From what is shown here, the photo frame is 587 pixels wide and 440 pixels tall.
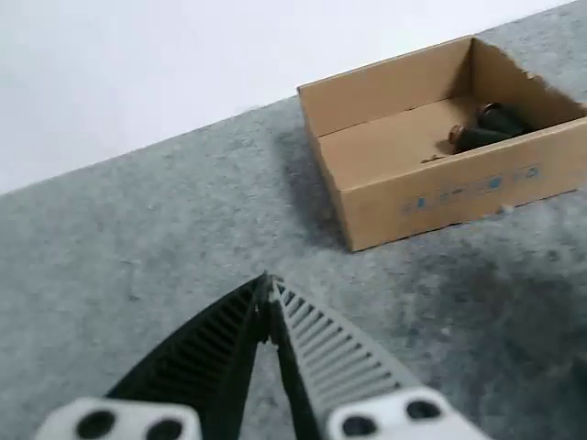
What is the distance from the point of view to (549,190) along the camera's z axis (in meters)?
0.250

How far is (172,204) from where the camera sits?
35.1 cm

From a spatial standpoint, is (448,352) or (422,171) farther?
(422,171)

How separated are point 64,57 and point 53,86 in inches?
1.23

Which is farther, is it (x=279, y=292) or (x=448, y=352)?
(x=448, y=352)

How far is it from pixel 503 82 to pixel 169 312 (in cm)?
28.7

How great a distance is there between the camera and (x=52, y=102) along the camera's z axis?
399 mm

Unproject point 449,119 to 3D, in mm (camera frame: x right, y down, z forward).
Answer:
(126, -82, 339)

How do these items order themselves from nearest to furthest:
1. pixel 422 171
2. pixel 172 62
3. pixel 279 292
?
pixel 279 292 → pixel 422 171 → pixel 172 62

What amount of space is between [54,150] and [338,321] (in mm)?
423

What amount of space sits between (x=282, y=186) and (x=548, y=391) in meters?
0.220

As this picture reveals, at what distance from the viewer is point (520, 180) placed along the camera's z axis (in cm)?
24.0

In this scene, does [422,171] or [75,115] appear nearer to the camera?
[422,171]

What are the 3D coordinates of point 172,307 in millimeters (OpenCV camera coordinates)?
(-78, 56, 266)

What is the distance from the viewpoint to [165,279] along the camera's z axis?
287 millimetres

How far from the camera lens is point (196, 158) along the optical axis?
1.307 feet

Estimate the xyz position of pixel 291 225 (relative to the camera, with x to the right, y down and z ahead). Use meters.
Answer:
(-0.003, 0.003, 0.295)

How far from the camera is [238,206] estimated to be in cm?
32.7

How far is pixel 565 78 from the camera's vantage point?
1.122ft

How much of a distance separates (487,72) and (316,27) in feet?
0.559

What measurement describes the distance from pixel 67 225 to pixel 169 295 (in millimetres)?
156

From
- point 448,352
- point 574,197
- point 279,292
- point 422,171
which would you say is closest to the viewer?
point 279,292

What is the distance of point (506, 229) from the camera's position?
24.5 cm
